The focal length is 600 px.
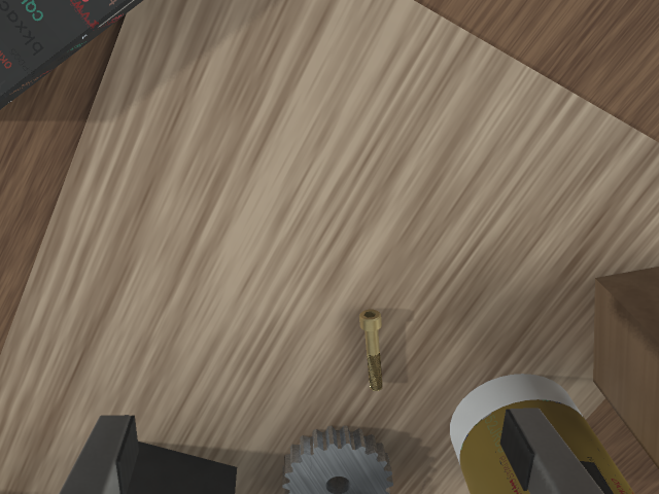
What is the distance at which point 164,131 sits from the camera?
0.183 meters

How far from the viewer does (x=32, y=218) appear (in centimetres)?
19.3

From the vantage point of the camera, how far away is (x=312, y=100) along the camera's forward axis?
0.182 meters

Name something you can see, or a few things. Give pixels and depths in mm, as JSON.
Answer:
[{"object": "gear", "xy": [337, 459], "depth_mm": 234}, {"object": "bolt", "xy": [373, 347], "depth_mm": 216}]

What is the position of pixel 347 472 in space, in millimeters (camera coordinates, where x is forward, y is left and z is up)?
(237, -7, -89)

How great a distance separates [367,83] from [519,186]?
0.062m

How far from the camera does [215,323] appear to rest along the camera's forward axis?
0.703 ft

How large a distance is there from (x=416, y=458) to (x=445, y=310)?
0.071 metres

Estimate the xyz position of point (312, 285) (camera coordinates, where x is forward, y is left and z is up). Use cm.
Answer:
(21.1, 0.6, -1.4)

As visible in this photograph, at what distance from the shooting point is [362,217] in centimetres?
20.1

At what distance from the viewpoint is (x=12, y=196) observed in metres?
0.189

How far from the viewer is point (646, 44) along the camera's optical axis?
0.185m

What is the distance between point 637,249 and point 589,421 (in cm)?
7.8

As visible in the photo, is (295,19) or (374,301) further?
(374,301)

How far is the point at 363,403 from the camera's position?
0.771 ft

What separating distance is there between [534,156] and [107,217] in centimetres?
14.0
